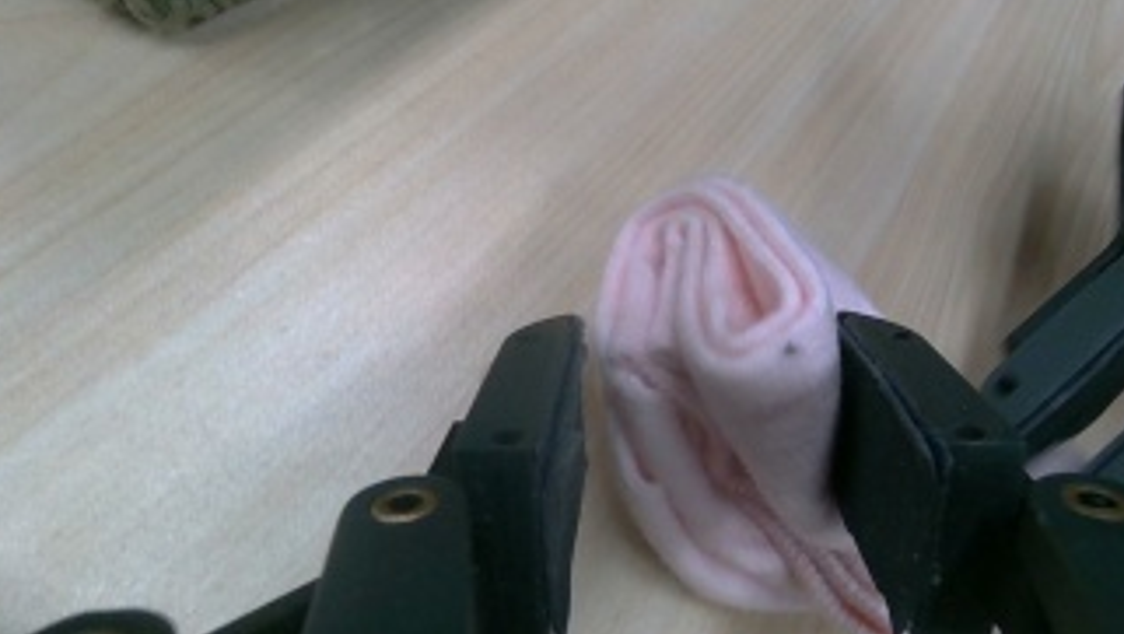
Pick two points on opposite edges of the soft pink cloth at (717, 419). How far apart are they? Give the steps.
Actual size ≈ 2.8 cm
Edges: (612, 427), (835, 412)
Size in the image = √((835 - 612)² + (427 - 412)²) = 224 px
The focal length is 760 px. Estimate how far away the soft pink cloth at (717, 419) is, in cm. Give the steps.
Distance = focal length × actual size / size in the image = 760 × 2.8 / 224 = 9.5 cm
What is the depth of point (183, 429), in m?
0.10
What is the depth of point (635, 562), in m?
0.12
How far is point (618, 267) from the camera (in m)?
0.10
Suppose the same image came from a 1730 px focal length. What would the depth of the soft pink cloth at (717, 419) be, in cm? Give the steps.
Distance = focal length × actual size / size in the image = 1730 × 2.8 / 224 = 21.6 cm
